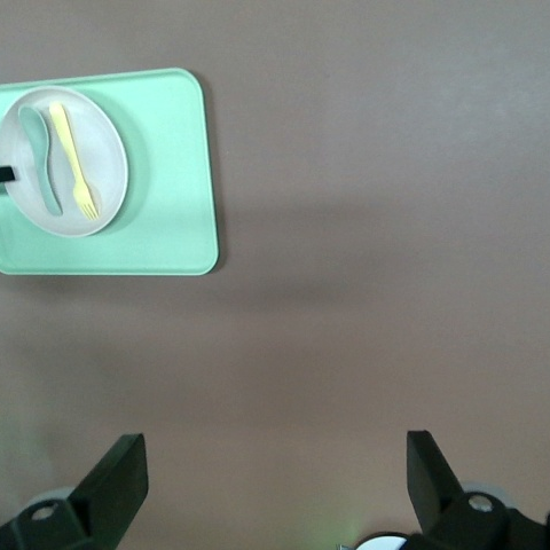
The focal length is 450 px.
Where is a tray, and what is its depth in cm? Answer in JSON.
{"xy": [162, 234], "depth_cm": 61.6}
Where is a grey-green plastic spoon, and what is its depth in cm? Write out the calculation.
Position in the image: (32, 120)
Opposite edges: (28, 105), (60, 214)
Apparent span = sqrt((60 - 28)^2 + (214 - 105)^2) = 114 px
Real span ≈ 14.7 cm
Depth = focal length * real span / apparent span = 450 * 14.7 / 114 = 58.0 cm
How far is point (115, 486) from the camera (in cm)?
12.4
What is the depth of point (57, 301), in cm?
68.9
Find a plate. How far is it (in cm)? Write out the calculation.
Position in the image: (101, 151)
Opposite edges: (44, 86), (82, 236)
Apparent span = sqrt((82 - 44)^2 + (236 - 86)^2) = 155 px
Real span ≈ 20.0 cm
Depth = focal length * real span / apparent span = 450 * 20.0 / 155 = 58.1 cm
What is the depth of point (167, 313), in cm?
65.3
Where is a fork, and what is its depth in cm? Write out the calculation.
Position in the image: (80, 191)
Opposite edges: (53, 102), (90, 219)
Apparent span = sqrt((90 - 53)^2 + (219 - 102)^2) = 123 px
Real span ≈ 15.8 cm
Depth = focal length * real span / apparent span = 450 * 15.8 / 123 = 57.8 cm
